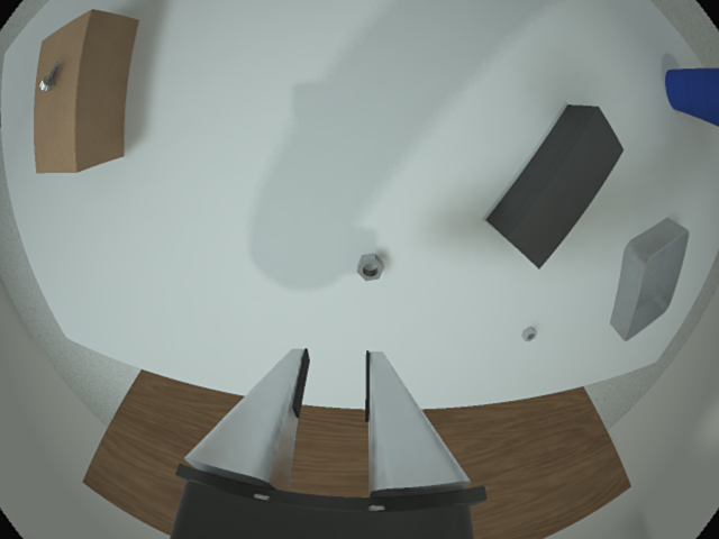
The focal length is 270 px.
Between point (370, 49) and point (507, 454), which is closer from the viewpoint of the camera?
point (370, 49)

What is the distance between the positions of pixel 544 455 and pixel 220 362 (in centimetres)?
77.5

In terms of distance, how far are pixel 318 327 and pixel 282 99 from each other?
8.08 inches

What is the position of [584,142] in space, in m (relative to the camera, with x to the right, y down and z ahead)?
(0.160, -0.090, 0.127)

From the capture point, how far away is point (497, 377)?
1.018 ft

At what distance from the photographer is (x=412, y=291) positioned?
23.7 centimetres

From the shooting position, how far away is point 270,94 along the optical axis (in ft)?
0.51

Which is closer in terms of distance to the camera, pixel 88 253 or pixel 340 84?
pixel 340 84

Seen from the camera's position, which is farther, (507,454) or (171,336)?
(507,454)

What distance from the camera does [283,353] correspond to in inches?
11.09

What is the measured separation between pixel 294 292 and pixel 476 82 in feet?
0.76

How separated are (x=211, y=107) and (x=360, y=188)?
13.3 cm

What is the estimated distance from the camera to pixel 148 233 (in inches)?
8.15

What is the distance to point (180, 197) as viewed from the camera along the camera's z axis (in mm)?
191

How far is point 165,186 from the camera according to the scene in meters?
0.18

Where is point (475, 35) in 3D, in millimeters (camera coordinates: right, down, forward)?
(83, -167, 127)

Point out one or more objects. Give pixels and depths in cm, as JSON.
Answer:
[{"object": "block", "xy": [557, 183], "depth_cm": 14.5}, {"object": "tray", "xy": [653, 276], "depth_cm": 22.4}, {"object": "nut", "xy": [370, 273], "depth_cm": 22.2}]

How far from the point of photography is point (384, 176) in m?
0.19
